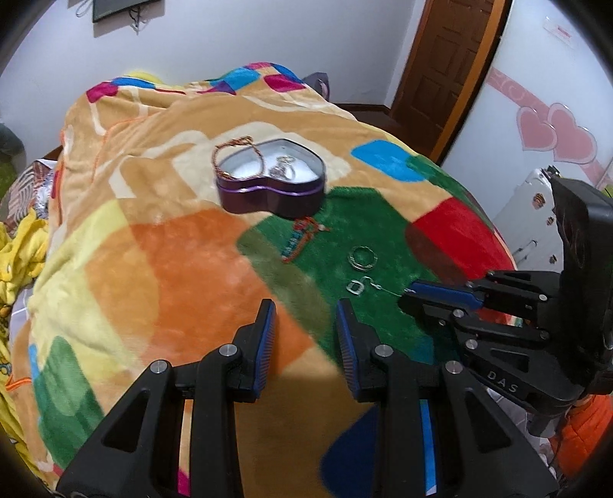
What's the camera's distance to the blanket at (172, 268)? Measure in centimetres. A rough figure will do.
13
Compute the depth of the small square earring at (355, 287) in camera coordinates. Measure in centimetres. A rough figure will do.
16
Distance of the purple heart-shaped tin at (270, 192) from the lens? Measure in centimetres. A rough figure will do.
19
